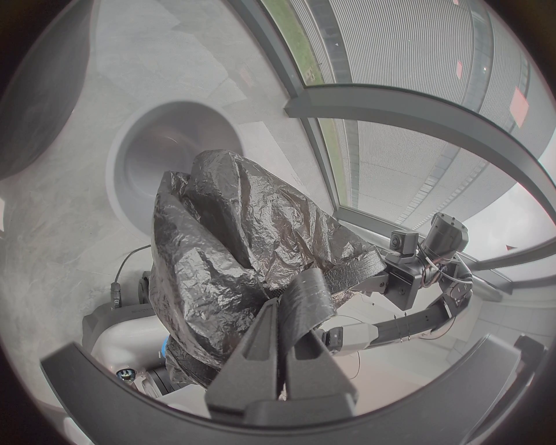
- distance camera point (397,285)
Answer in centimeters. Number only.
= 14.8
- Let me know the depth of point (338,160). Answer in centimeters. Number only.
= 94.8
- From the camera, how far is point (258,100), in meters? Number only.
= 0.461
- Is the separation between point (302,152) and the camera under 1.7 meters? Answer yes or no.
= yes
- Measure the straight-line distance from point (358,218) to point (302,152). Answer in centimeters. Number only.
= 115.8
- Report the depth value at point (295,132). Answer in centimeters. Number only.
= 69.1
